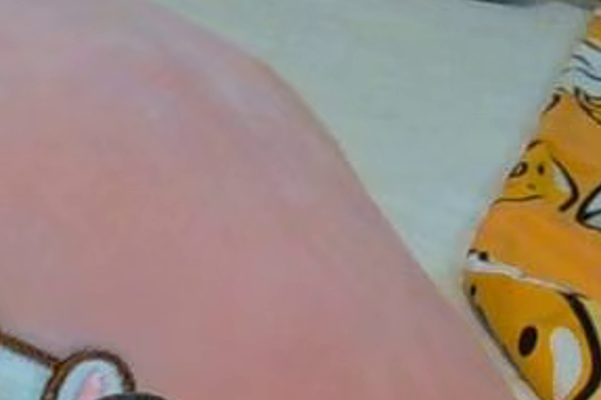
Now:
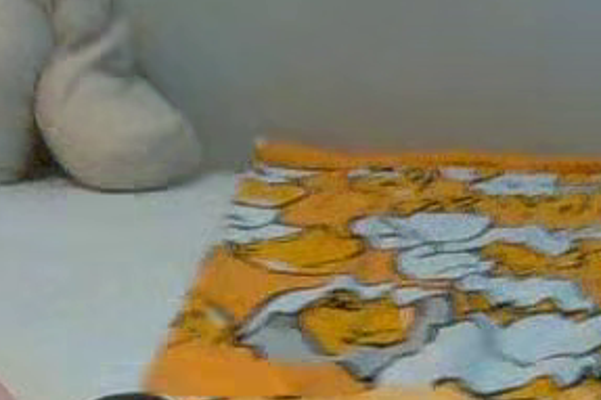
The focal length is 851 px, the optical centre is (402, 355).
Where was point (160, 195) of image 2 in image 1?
[498, 9]
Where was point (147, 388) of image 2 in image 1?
[477, 245]
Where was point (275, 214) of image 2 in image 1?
out of view
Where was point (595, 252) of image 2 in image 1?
out of view
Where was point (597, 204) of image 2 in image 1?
out of view
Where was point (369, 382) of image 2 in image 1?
out of view
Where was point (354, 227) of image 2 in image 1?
out of view
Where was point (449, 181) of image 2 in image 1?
out of view
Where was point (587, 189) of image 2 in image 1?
out of view
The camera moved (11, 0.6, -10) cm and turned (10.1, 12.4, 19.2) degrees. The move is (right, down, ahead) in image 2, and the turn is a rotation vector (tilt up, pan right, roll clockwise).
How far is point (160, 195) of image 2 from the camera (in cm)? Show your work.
In image 1: (498, 9)
Lens distortion: small
Corrected for the turn = (498, 9) rotated by (-10.1, -12.4, -19.2) degrees = (226, 187)
Parallax in x = 226 - 160 = 66 px
Pixels from centre = 226 - 402 = -176 px
Depth = (focal length * move right - pixels from centre * move ahead) / parallax = (851 * 11 - (-176) * (-10)) / 66 = (9361 - 1760) / 66 = 7601 / 66 = 115.2 cm
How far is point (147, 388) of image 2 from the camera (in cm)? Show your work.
In image 1: (477, 245)
Lens distortion: small
Corrected for the turn = (477, 245) rotated by (-10.1, -12.4, -19.2) degrees = (280, 405)
Parallax in x = 280 - 147 = 133 px
Pixels from centre = 280 - 402 = -122 px
Depth = (focal length * move right - pixels from centre * move ahead) / parallax = (851 * 11 - (-122) * (-10)) / 133 = (9361 - 1220) / 133 = 8141 / 133 = 61.2 cm
